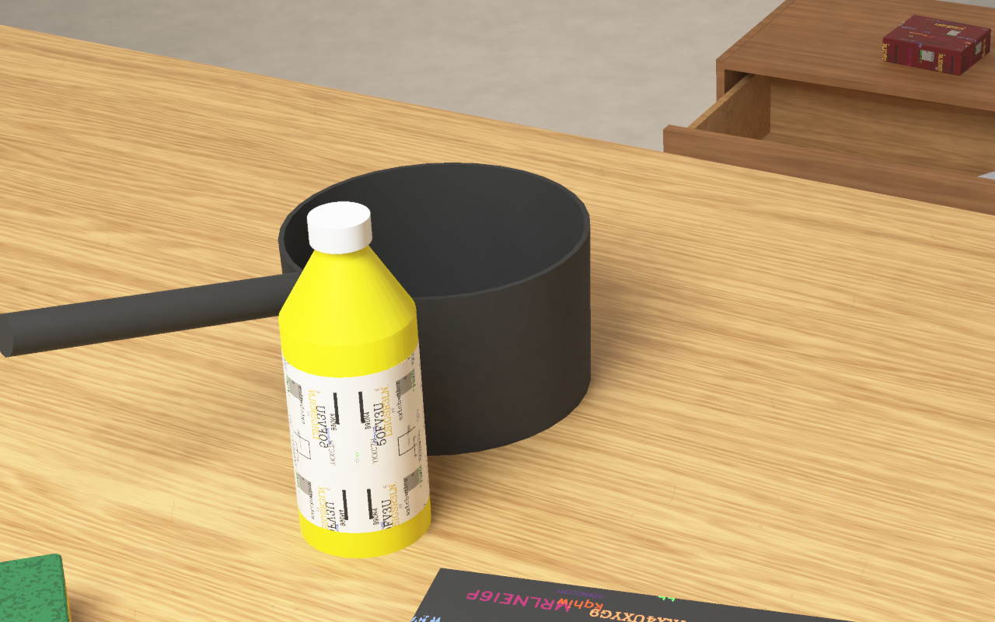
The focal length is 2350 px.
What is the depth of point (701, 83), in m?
3.821
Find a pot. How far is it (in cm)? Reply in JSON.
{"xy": [432, 247], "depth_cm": 137.0}
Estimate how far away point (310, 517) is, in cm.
116.6
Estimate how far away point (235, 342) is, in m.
1.370
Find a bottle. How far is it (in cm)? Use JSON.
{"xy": [354, 394], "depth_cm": 112.0}
